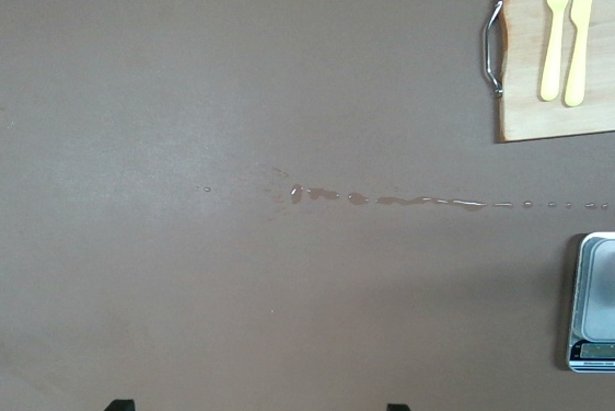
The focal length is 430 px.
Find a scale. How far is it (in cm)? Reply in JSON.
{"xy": [605, 318], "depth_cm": 57.3}
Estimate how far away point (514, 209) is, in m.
0.590
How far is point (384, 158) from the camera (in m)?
0.586
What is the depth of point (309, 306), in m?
0.630
